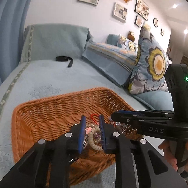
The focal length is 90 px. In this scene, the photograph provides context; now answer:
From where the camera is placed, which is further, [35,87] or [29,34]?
[29,34]

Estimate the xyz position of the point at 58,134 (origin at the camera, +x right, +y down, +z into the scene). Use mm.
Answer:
(-82, 92, 178)

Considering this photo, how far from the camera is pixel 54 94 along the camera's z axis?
0.320 metres

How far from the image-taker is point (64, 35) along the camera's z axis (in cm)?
81.3

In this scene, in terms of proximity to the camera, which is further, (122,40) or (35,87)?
(122,40)

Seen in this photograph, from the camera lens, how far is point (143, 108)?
38.4 cm

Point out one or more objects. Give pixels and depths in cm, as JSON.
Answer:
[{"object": "blue sofa", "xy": [46, 78], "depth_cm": 42.7}]

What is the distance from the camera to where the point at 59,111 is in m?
0.219

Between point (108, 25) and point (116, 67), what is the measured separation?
1.030 meters

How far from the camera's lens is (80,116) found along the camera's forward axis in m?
0.241

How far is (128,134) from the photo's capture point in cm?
20.1

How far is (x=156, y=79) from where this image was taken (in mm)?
388

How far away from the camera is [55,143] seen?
0.065 m

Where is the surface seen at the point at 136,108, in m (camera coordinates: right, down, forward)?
(0.192, 0.066, 0.364)

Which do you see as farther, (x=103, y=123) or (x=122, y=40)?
(x=122, y=40)

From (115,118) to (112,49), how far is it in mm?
662

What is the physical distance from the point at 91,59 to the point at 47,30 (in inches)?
24.43

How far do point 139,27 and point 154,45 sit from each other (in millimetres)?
1600
